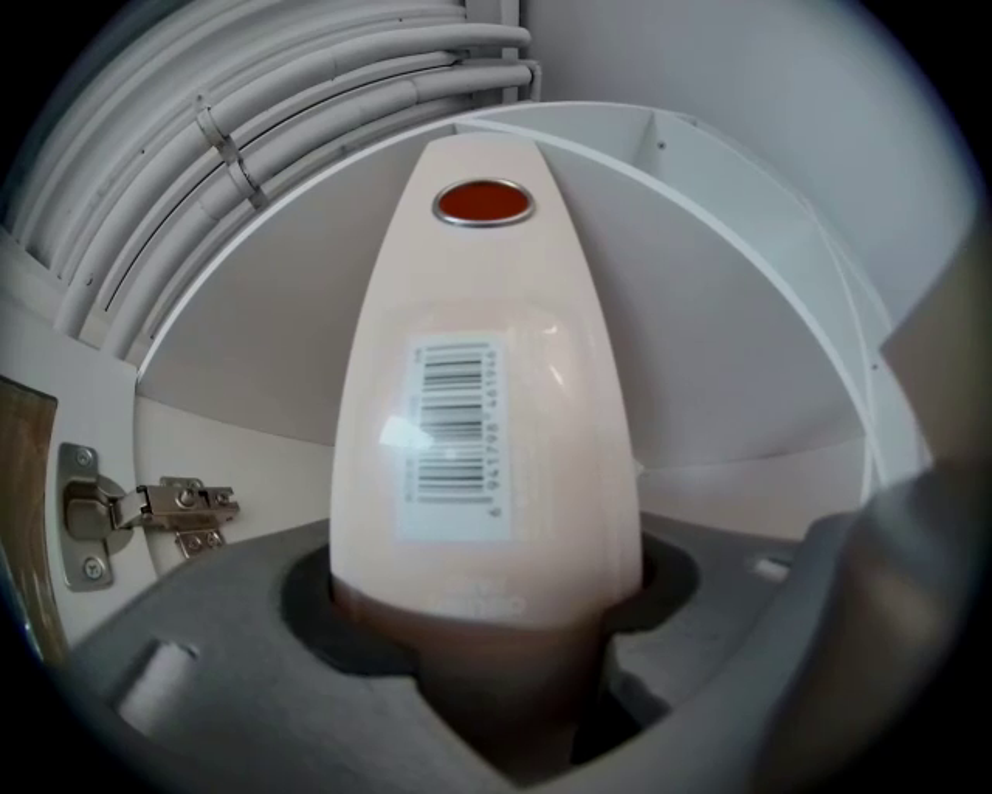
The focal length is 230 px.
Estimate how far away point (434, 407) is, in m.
0.075
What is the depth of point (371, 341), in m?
0.084
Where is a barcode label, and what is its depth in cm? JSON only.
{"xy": [453, 470], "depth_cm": 6.7}
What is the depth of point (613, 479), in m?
0.067
